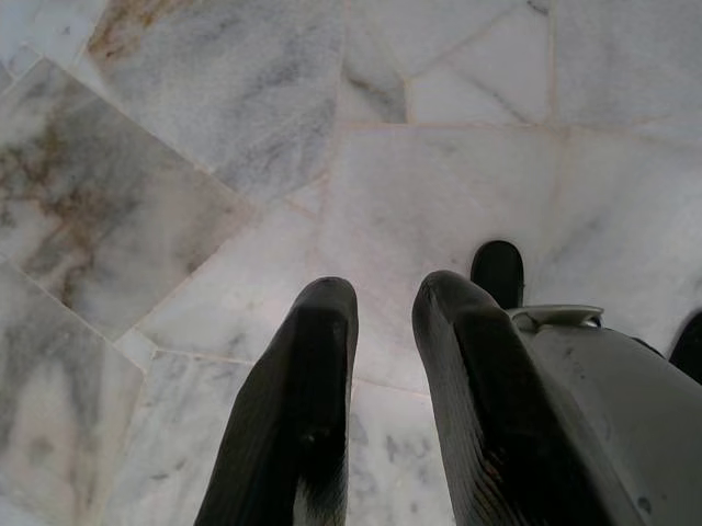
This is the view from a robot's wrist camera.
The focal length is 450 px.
### From where this photo was taken, how far away is the surface at 239,30? A rough figure will do. Answer in a sentence.
The surface at 239,30 is at a depth of 683 millimeters.

### Work out which of the surface at 25,359 and the surface at 416,132 is closer to the camera. Answer in a sentence.
Weighing the surface at 25,359 against the surface at 416,132 for camera distance, the nearer is the surface at 416,132.

### How far would I have to move to get from the surface at 25,359 to the surface at 219,269 in a straight line? A rough figure will do. Answer in a sentence.
The real-world distance between the surface at 25,359 and the surface at 219,269 is approximately 403 millimeters.

### Using depth, how far is the surface at 416,132 from the surface at 234,300? A rough figure will do. Answer in a sentence.
The segment joining the surface at 416,132 and the surface at 234,300 has a length of 383 millimeters.

### How far away from the viewer does the surface at 219,269 sit? A rough figure will do. Answer in a sentence.
The surface at 219,269 appears at a camera distance of 716 millimeters.

### What's the distance from my viewpoint to the surface at 196,306? A rough figure will do. Answer in a sentence.
From the look of it, the surface at 196,306 is 727 millimeters from the camera.

### how far away is the surface at 234,300 from the camera in this shot
A rough figure will do. Answer in a sentence.
The depth of the surface at 234,300 is 716 millimeters.

